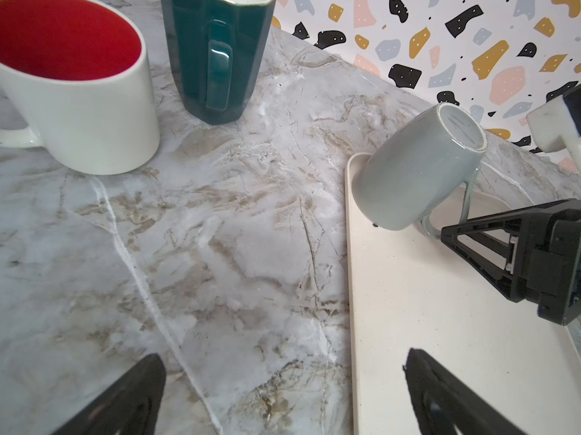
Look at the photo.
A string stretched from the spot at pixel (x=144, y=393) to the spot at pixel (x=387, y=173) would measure 22.3 cm.
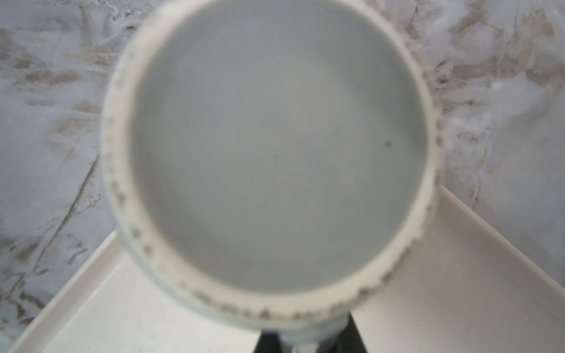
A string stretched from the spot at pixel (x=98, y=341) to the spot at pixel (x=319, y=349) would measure 13.2 cm.
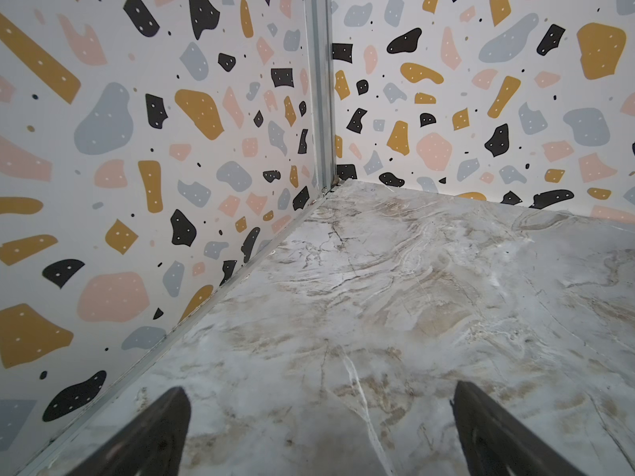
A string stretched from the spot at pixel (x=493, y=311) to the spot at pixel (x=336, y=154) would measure 38.6 cm.
